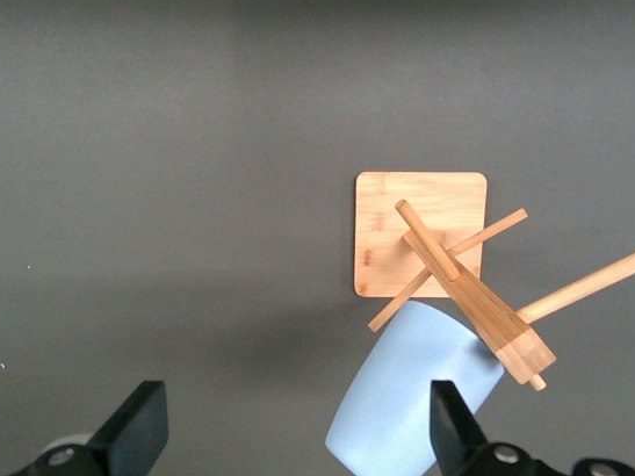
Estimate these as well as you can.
Depth to the spot at x=516, y=344, please. No need to be exact. Tell me briefly.
9 inches, roughly.
Point to the cup, then give the depth in inches. Not visible? Then just say 'null'.
x=409, y=405, 10 inches
